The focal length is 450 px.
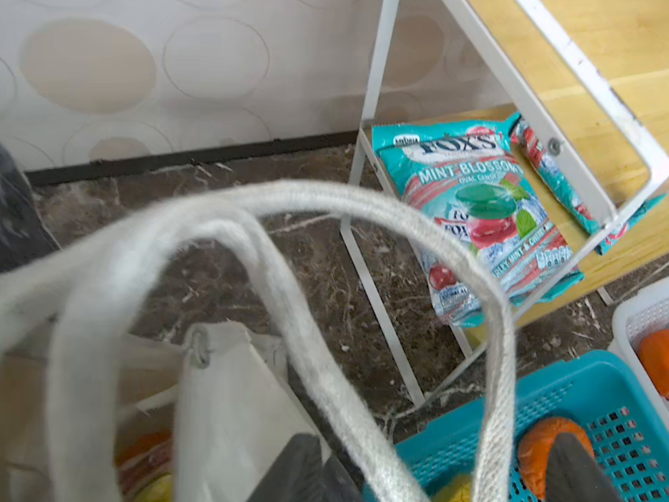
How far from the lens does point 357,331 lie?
1.592ft

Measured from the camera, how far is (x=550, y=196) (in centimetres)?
38.5

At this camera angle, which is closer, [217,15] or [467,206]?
[467,206]

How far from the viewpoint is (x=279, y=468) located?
85mm

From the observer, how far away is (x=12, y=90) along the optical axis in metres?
0.475

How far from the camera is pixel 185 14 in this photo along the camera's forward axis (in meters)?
0.451

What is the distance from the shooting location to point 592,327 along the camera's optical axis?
1.688ft

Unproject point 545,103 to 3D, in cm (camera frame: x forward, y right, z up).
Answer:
(18.4, 9.4, 6.2)

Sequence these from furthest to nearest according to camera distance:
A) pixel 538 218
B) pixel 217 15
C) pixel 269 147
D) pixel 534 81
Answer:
pixel 269 147 > pixel 217 15 > pixel 538 218 > pixel 534 81

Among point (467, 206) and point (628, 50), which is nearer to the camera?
point (628, 50)

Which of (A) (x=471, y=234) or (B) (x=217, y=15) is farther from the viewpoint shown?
(B) (x=217, y=15)

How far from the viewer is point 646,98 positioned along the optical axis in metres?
0.198

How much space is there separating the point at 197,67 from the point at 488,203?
342 mm

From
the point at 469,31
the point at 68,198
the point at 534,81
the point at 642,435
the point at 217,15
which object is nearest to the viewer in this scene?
the point at 534,81

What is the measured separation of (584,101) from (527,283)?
0.161 meters

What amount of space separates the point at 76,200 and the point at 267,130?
0.694 feet

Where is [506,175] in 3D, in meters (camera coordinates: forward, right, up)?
(0.348, 0.141, 0.057)

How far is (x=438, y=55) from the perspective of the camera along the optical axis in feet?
1.883

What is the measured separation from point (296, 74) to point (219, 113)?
9.9cm

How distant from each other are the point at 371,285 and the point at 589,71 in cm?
36.6

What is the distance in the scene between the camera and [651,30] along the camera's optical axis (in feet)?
0.758

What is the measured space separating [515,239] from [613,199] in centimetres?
16.1

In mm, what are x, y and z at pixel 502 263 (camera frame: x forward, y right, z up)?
(315, 123, -9)
